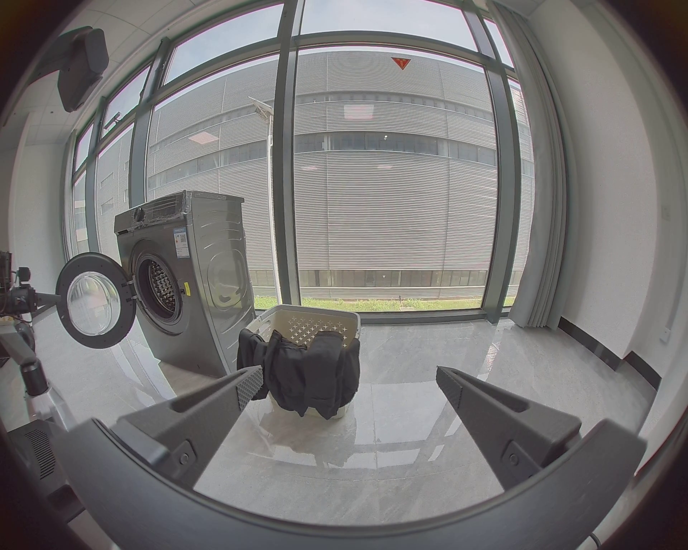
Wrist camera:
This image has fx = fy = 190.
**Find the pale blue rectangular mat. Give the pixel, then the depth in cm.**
not in the image

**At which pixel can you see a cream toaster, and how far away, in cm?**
can't see any cream toaster

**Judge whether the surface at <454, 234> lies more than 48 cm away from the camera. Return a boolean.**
true

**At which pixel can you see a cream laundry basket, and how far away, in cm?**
<309, 323>, 76.6 cm

